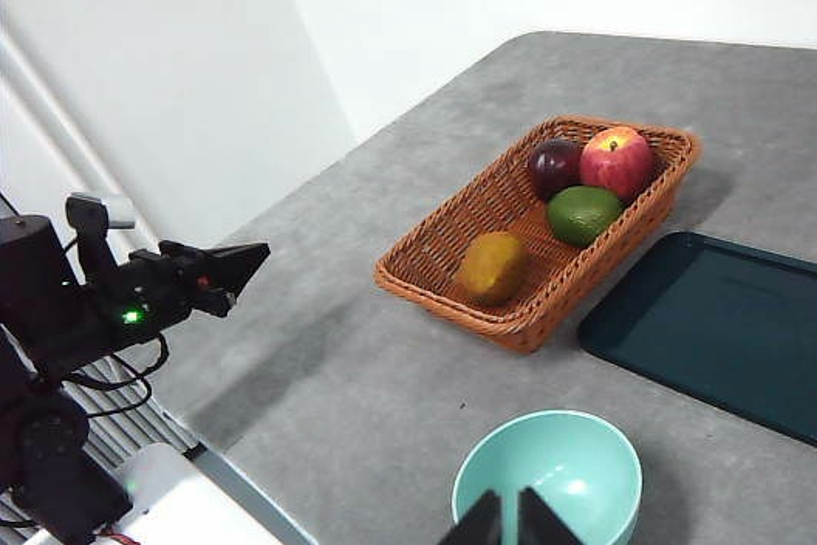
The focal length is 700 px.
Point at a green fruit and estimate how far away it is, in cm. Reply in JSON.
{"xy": [584, 214], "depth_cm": 62.3}
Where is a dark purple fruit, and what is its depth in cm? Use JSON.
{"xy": [556, 166], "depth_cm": 67.5}
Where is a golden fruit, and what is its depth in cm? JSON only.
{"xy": [489, 267], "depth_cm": 60.1}
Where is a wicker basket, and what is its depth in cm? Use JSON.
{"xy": [446, 263], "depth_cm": 68.3}
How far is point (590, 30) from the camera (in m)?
1.032
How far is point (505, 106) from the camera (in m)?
0.940
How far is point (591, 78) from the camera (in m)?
0.931
